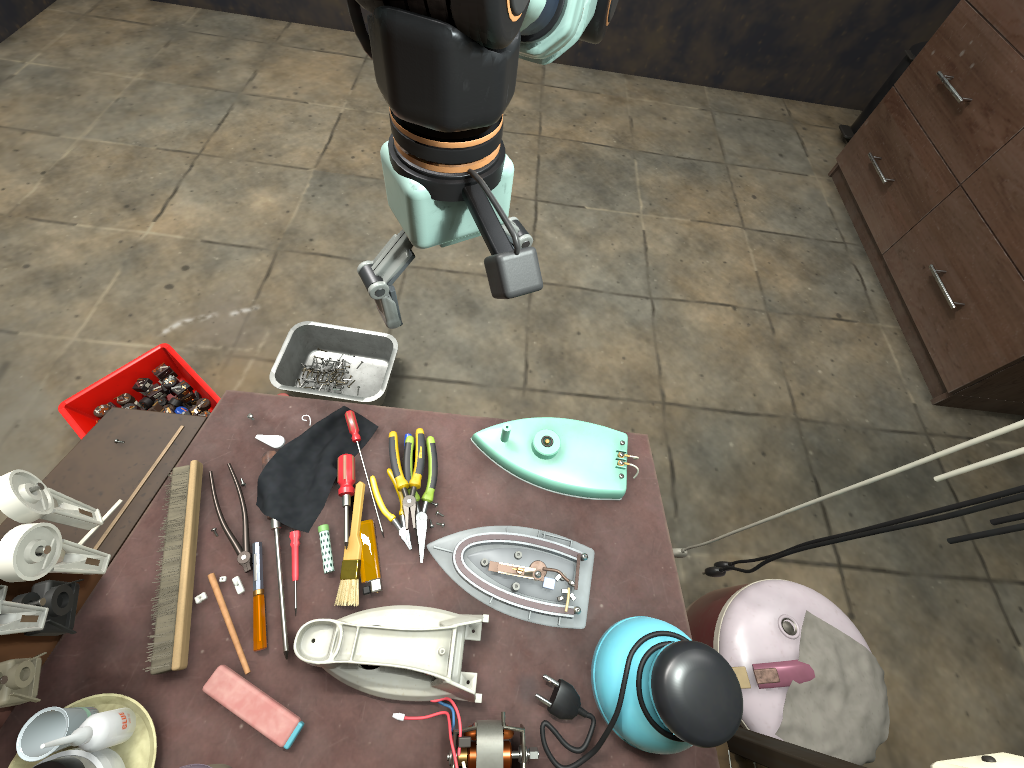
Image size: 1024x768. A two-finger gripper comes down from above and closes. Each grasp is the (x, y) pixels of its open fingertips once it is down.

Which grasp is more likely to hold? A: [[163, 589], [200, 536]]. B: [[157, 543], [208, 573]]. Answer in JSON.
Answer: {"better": "B", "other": "too_narrow"}

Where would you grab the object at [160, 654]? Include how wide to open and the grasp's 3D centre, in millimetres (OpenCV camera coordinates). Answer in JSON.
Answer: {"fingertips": [[157, 563], [206, 552]], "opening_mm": 50, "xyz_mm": [-376, 198, 509]}

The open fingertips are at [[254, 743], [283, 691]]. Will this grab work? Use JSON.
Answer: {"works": true}

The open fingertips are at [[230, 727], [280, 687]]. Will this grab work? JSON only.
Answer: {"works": true}

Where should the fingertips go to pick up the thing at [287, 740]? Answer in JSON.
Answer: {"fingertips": [[211, 722], [266, 663]]}

